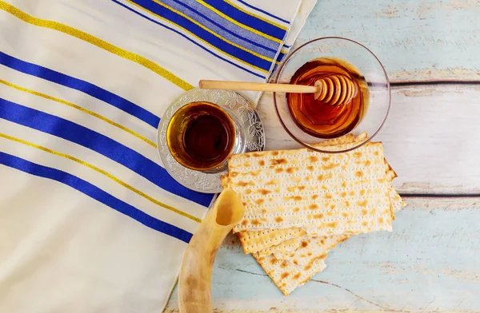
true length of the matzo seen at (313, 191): 17.4 cm.
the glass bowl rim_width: 12.3 cm.
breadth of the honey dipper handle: 0.8 cm.
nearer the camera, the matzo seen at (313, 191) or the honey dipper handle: The honey dipper handle.
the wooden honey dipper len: 15.8 cm.
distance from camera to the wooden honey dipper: 68.7 cm.
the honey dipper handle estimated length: 11.1 cm.
